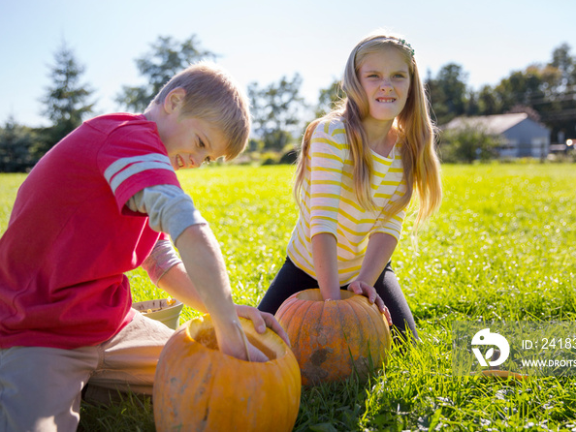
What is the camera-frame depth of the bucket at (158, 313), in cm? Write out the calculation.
Edges: (133, 303), (179, 326)
Real span parallel to the image plane ≈ 29.8 cm
Apparent span = √((179 - 133)² + (326 - 303)²) = 51 px
Focal length ≈ 500 px
Depth = focal length × real span / apparent span = 500 × 29.8 / 51 = 292.2 cm
